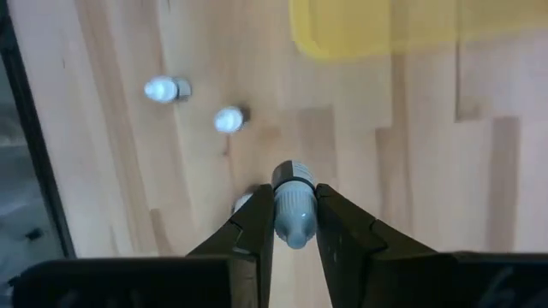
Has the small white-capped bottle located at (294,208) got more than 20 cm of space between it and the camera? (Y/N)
N
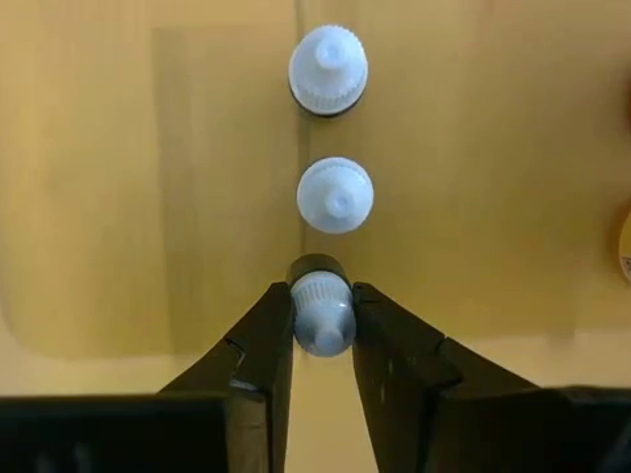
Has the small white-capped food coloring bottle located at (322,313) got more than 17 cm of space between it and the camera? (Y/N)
N
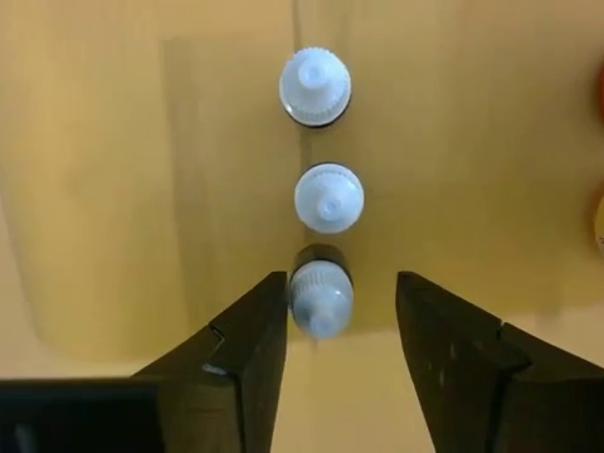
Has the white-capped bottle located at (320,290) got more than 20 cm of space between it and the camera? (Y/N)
N
